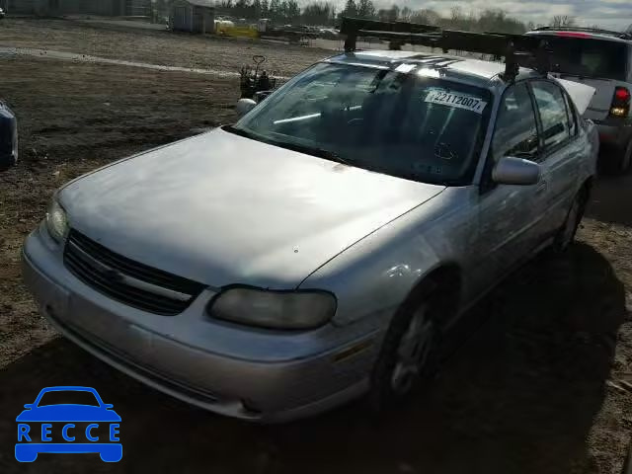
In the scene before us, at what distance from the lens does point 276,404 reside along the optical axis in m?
2.34

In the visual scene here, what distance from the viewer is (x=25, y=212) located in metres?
5.18

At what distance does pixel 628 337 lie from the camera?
4035 millimetres

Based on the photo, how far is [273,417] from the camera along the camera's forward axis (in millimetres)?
2389

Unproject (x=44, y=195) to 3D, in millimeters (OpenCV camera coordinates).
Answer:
(-2433, -377, 5656)

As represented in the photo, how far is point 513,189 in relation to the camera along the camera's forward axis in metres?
3.56

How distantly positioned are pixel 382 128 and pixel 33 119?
6.80 meters

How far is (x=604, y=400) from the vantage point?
3.31 metres

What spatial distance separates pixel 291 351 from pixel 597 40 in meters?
7.38

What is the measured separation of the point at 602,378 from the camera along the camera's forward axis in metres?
3.51

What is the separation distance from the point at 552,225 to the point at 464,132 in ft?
4.61

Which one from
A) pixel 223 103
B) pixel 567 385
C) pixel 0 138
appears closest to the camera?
pixel 567 385

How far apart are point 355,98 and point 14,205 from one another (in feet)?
10.6

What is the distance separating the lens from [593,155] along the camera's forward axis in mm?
5133

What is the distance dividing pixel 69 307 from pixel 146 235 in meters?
0.48

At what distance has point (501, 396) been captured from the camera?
10.6 feet

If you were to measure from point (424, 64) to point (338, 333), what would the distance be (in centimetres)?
217

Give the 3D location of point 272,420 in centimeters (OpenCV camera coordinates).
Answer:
(-17, 70, 240)

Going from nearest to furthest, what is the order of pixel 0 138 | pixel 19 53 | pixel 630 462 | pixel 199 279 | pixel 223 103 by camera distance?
pixel 199 279 → pixel 630 462 → pixel 0 138 → pixel 223 103 → pixel 19 53

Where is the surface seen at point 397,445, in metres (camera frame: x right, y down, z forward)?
(0.36, 0.93, 2.80)

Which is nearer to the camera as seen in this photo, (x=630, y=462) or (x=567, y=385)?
(x=630, y=462)

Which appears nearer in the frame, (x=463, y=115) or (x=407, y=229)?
(x=407, y=229)

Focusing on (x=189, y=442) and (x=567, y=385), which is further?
(x=567, y=385)
